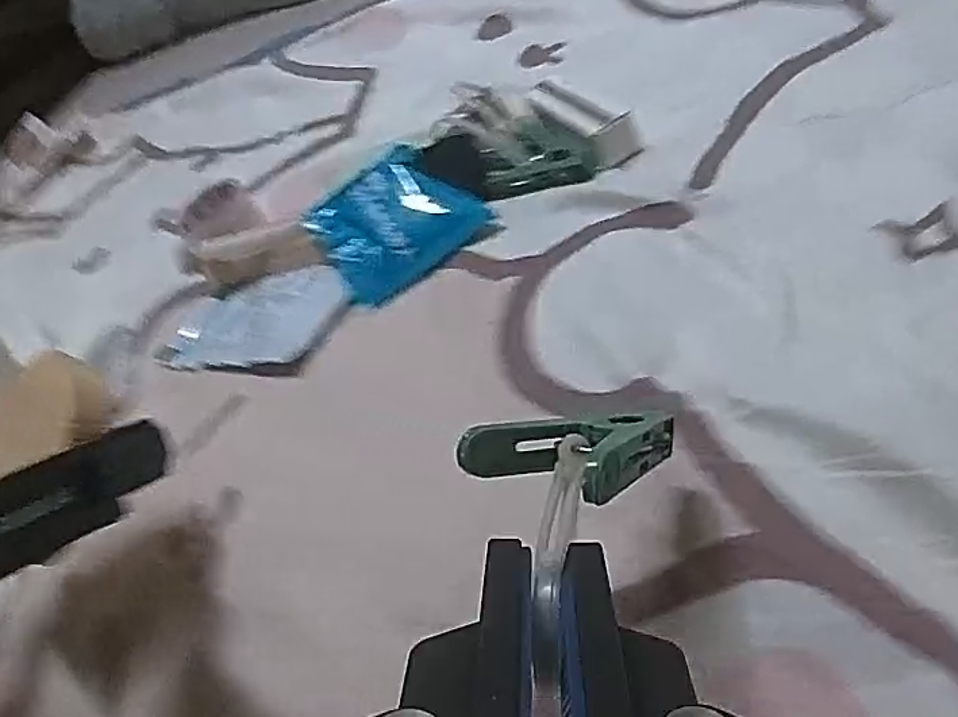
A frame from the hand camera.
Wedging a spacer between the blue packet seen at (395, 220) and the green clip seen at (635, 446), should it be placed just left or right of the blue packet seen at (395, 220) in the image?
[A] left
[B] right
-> [B] right
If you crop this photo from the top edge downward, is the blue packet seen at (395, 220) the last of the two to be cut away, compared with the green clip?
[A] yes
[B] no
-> [B] no
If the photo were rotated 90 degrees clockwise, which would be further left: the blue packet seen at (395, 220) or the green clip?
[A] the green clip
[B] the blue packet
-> [A] the green clip
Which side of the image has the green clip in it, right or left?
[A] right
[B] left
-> [A] right
